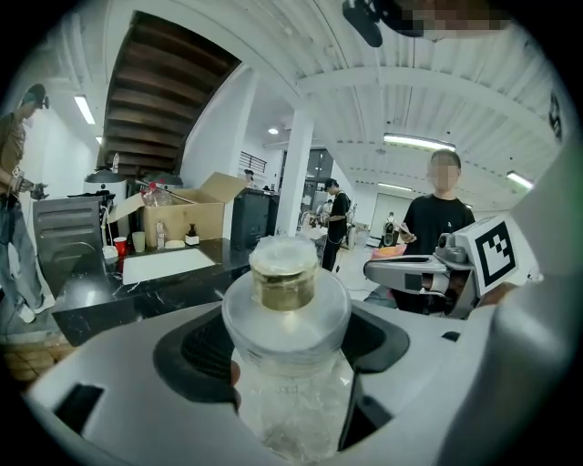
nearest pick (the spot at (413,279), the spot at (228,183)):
spot at (413,279)
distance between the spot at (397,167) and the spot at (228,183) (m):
4.6
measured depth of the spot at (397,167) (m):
3.3
